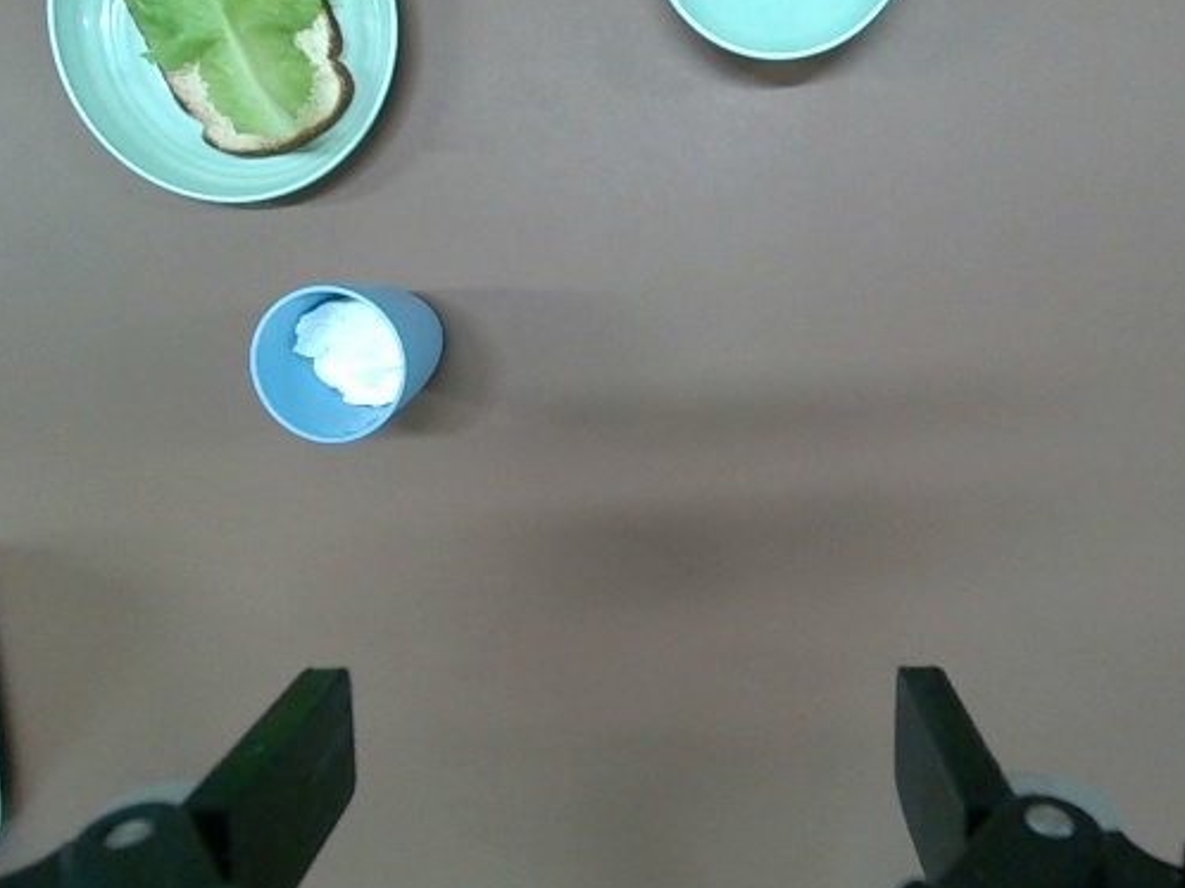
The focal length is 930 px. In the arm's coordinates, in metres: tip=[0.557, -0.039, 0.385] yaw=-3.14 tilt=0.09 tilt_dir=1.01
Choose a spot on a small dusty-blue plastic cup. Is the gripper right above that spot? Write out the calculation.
Small dusty-blue plastic cup: at (301, 401)
Going straight down, the gripper lands at: (700, 334)
Gap right in the picture ≈ -0.218 m
Gap up in the picture ≈ -0.024 m
Picture right, in the arm's axes = (cos(yaw), sin(yaw)) = (cos(-3.14), sin(-3.14)) = (-1.000, -0.002)
Picture up, in the arm's axes = (-sin(yaw), cos(yaw)) = (0.002, -1.000)
Move = gap right × picture right + gap up × picture up = -0.218 × (-1.000, -0.002) + (-0.024) × (0.002, -1.000) = (0.218, 0.024) m
New position = tip + move = (0.557, -0.039) + (0.218, 0.024) = (0.775, -0.015) m
Length of the move = √(0.218² + 0.024²) = 0.219 m
Lined up (within 0.02 m)? 0.219 ≥ 0.02, so no
